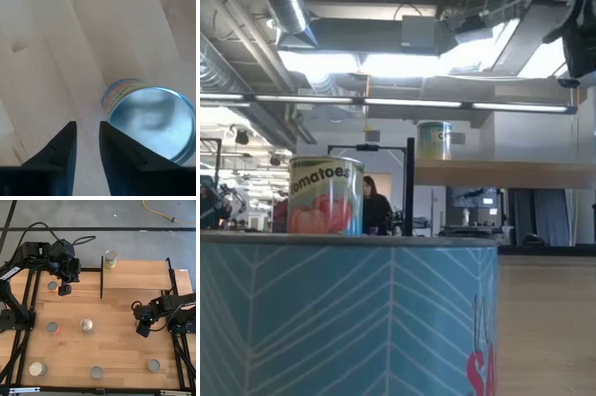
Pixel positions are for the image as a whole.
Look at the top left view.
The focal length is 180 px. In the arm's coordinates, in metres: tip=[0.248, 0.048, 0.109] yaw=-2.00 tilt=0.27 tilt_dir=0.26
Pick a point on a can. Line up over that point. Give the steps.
Can: pixel (153, 125)
Going straight down, the gripper lands at: (98, 97)
Gap right in the picture ~ 0.042 m
Gap up in the picture ~ -0.004 m
Picture right, in the arm's axes = (cos(yaw), sin(yaw)) = (cos(-2.00), sin(-2.00)) = (-0.416, -0.909)
Picture up, in the arm's axes = (-sin(yaw), cos(yaw)) = (0.909, -0.416)
Move = gap right * picture right + gap up * picture up = 0.042 * (-0.416, -0.909) + (-0.004) * (0.909, -0.416) = (-0.021, -0.037) m
New position = tip + move = (0.248, 0.048) + (-0.021, -0.037) = (0.227, 0.011) m
Distance to move = sqrt((-0.021)**2 + (-0.037)**2) = 0.043 m
Already lined up (within 0.02 m)? 0.043 >= 0.02, so no
